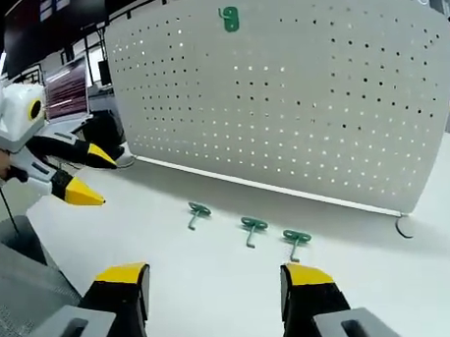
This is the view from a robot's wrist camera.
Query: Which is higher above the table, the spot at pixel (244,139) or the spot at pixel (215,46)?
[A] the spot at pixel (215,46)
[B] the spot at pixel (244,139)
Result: A
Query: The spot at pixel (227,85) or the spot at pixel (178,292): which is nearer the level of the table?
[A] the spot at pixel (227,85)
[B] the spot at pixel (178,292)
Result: B
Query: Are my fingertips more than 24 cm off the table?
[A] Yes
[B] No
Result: B
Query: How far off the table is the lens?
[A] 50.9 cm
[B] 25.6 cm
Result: B
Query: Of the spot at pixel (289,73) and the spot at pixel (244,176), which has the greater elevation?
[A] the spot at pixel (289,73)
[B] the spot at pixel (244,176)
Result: A
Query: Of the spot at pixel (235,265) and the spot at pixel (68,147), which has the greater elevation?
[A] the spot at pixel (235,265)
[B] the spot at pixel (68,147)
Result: B
